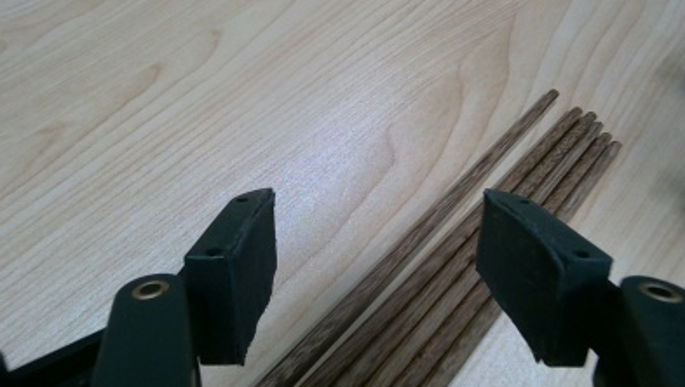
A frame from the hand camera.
**Tell me if the spot at <159, 142> is farther away than the spot at <279, 354>.**
Yep

**From this vantage point, how far off is the chopsticks at pixel <530, 161> (inches)?**
Close to 6.2 inches.

**Does the spot at <523, 382> or the spot at <28, 84> sit farther from the camera?**
The spot at <28, 84>, it's more distant.

